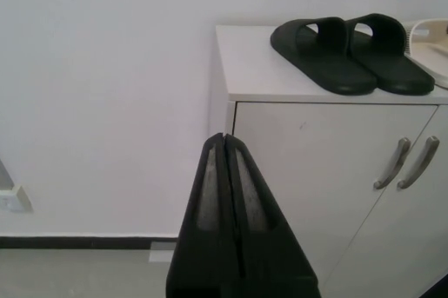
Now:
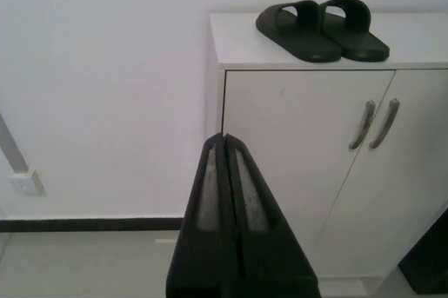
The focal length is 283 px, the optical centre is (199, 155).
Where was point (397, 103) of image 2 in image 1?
[436, 142]
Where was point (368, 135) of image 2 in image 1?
[398, 175]
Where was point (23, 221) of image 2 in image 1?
[8, 238]
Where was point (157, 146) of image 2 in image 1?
[153, 165]
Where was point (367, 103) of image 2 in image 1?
[401, 141]
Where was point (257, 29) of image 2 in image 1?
[272, 47]
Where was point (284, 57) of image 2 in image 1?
[305, 87]
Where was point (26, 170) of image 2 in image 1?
[11, 187]
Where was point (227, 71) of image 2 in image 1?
[238, 102]
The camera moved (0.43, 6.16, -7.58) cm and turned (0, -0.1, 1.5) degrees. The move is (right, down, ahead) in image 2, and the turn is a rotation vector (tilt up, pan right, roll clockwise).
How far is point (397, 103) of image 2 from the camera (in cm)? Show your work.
In image 1: (436, 142)
Lens distortion: too large to triangulate
Depth ≈ 47.7 cm
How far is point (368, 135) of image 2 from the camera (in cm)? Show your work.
In image 1: (398, 175)
Lens distortion: small
Corrected for the turn = (398, 175) rotated by (0, 0.1, -1.5) degrees = (399, 170)
Disparity in y = 170 − 135 = 35 px
Pixels from centre = 170 − 155 = 15 px
Depth = (focal length × move down − pixels from centre × move ahead) / disparity = (283 × 6.16 − 15 × (-7.58)) / 35 = (1743.28 − (-113.7)) / 35 = 1856.98 / 35 = 53.1 cm
